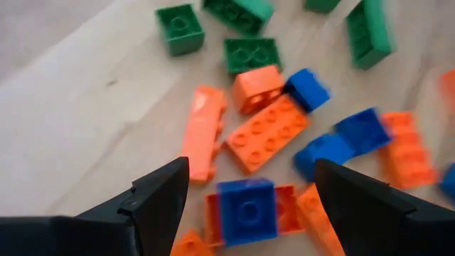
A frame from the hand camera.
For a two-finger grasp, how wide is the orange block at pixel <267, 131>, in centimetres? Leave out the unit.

3.2

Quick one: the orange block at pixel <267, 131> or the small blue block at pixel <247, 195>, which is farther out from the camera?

orange block

